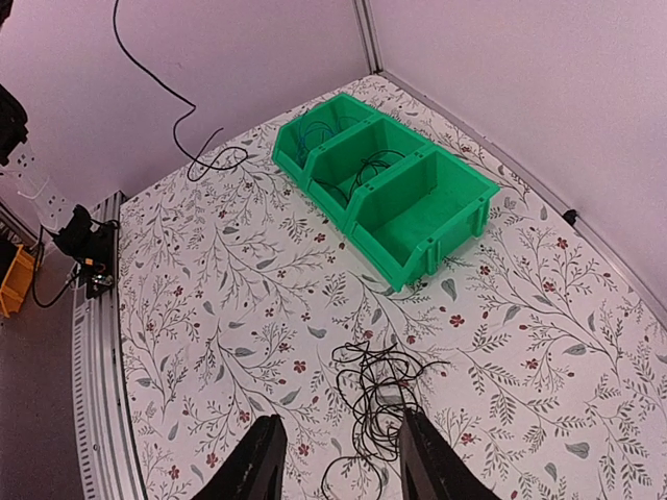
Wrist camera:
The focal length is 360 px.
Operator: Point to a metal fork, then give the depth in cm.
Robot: This photo doesn't show any metal fork.
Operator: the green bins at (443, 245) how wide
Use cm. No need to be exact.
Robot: 18 centimeters, roughly.
